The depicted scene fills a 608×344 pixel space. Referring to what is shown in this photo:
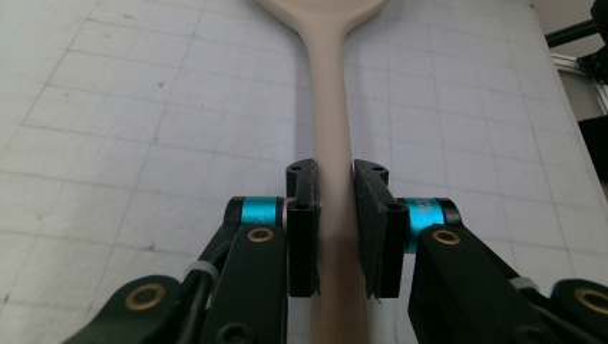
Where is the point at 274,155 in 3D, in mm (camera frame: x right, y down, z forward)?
(-12, -7, 125)

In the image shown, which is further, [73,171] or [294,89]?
[294,89]

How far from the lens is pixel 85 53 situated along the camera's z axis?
0.134m

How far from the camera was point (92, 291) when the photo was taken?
0.096 metres

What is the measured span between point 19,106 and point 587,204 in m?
0.237

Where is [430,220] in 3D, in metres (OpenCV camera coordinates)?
(0.029, 0.011, 0.071)

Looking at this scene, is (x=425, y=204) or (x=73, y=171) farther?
(x=73, y=171)

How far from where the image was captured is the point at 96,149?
0.380ft

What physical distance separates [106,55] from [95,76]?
0.041ft

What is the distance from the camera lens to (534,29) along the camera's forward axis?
0.184m

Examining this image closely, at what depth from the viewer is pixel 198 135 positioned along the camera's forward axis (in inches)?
4.89

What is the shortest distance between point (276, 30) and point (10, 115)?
0.379 feet

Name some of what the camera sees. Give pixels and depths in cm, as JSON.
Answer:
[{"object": "handle", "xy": [326, 108], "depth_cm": 10.3}]

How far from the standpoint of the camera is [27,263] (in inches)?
3.81

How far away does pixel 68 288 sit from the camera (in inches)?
3.75

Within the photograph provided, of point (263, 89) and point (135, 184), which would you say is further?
point (263, 89)

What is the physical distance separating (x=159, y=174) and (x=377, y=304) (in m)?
0.090

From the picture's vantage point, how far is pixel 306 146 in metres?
0.128
